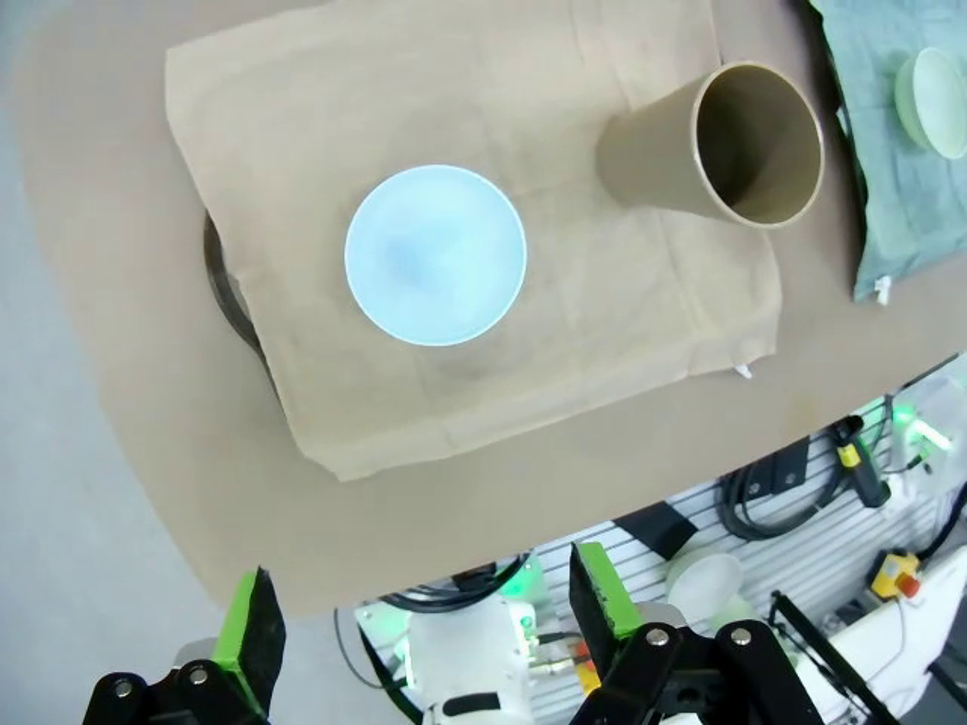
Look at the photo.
Turning the photo upside down by flipping it top to bottom, on which side would the tan tumbler appear, right or left? Answer: Right.
For someone looking through this camera's viewfinder, is the tan tumbler on their right or left? Answer: Right.
